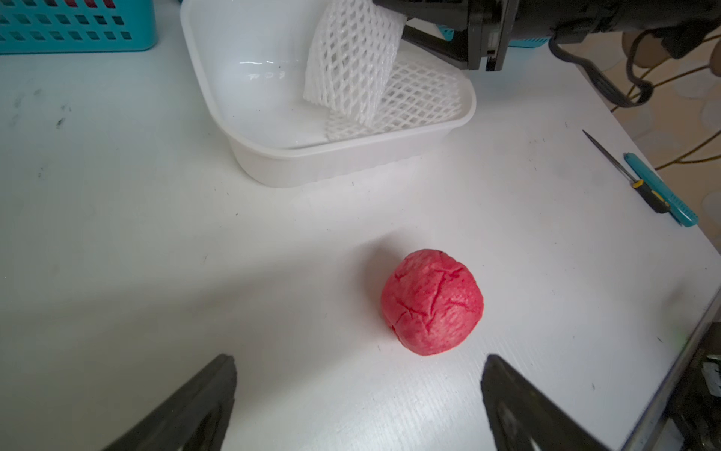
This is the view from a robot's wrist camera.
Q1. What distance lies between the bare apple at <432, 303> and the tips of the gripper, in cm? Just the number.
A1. 8.5

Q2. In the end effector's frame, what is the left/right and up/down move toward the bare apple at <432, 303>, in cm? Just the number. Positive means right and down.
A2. (4.8, 3.0)

